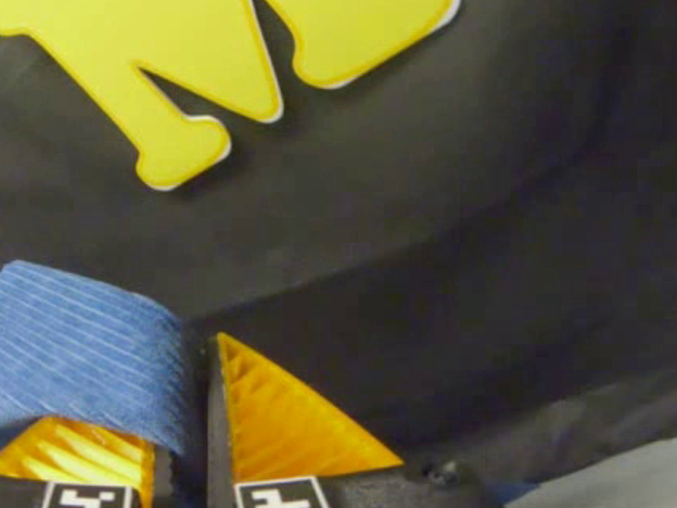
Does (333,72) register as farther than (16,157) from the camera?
No

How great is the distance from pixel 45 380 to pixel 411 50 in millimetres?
354

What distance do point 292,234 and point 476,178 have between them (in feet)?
0.611

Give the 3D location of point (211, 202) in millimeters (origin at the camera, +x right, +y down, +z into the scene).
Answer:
(-123, -56, 482)

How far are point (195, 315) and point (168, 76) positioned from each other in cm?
33.1

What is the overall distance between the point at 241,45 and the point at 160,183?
186 millimetres

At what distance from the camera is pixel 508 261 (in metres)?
0.523

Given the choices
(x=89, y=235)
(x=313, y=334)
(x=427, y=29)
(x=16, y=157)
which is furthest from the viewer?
(x=313, y=334)

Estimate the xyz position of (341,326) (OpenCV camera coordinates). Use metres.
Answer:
(0.007, 0.096, 0.596)

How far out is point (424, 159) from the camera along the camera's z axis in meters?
0.433

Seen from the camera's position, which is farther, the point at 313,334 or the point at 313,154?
the point at 313,334

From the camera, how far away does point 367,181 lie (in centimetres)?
45.3

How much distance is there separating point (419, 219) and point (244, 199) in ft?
0.551

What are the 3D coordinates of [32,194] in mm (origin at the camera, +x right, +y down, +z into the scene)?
(-344, -66, 500)

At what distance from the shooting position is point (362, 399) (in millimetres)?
710

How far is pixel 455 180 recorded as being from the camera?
17.64 inches

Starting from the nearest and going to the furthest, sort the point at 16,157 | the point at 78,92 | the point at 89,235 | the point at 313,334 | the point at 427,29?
the point at 427,29 → the point at 78,92 → the point at 16,157 → the point at 89,235 → the point at 313,334

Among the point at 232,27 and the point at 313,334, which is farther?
the point at 313,334

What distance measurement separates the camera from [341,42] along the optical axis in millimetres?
356

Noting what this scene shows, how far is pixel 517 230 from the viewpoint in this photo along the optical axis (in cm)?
49.4

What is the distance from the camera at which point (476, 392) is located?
0.717 meters

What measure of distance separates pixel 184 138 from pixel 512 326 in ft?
1.498

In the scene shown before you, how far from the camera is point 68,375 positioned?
10.4cm
